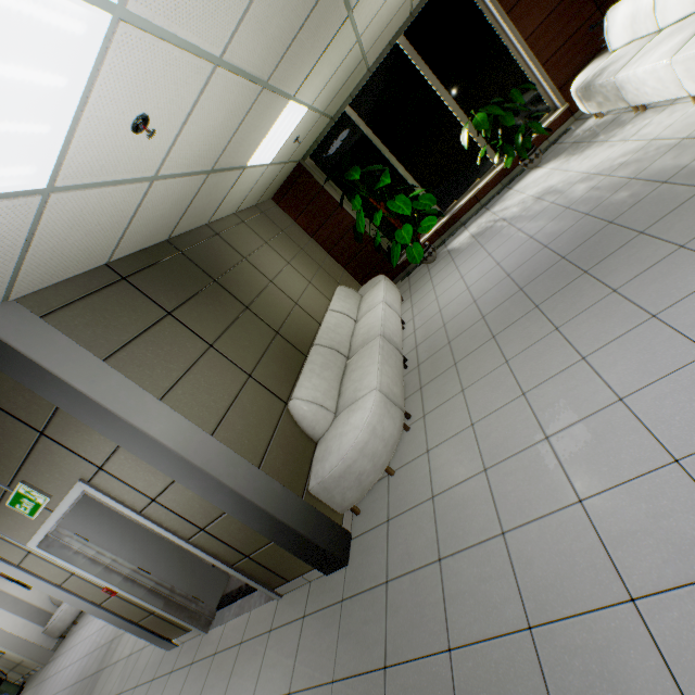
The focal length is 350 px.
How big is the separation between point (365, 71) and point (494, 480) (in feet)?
22.8

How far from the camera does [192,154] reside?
3070 mm

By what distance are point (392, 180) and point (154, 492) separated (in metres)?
6.91

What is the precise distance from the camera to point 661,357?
2160 millimetres

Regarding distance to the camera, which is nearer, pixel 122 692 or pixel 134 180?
pixel 134 180

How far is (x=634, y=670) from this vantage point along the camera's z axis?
1394 millimetres

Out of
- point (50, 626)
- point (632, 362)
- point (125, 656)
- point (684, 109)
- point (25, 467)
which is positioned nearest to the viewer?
point (632, 362)

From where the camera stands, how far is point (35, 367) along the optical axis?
7.63 feet

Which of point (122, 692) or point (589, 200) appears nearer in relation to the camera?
point (589, 200)

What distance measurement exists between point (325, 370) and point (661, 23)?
18.9 ft

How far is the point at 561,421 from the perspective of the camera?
7.85ft

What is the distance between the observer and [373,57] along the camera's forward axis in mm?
5867

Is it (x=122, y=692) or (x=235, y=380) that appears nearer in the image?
(x=235, y=380)

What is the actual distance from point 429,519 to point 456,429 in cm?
83

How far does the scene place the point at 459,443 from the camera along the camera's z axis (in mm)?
3004

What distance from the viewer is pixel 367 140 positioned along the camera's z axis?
22.9 ft

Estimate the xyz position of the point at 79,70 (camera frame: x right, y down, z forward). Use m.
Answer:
(-1.21, -1.26, 1.58)

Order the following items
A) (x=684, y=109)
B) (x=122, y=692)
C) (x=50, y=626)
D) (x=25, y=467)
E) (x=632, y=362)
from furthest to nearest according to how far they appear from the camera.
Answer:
(x=50, y=626)
(x=122, y=692)
(x=684, y=109)
(x=25, y=467)
(x=632, y=362)

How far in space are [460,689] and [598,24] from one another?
8420 mm

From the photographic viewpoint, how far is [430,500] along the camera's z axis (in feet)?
9.27

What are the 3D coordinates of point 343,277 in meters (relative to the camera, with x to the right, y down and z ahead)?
(-0.08, -1.56, 7.75)

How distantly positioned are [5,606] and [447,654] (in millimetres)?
13391

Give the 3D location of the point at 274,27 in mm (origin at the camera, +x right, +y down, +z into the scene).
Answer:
(-561, -2448, 2660)
